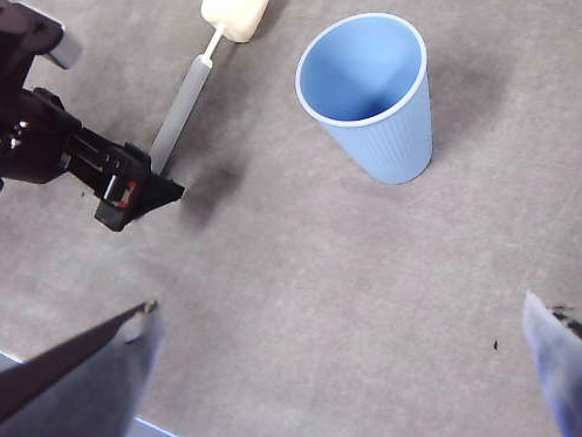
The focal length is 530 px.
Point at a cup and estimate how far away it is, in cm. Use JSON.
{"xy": [361, 76], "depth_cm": 38.1}
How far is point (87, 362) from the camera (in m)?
0.082
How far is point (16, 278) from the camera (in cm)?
47.5
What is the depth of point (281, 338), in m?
0.383
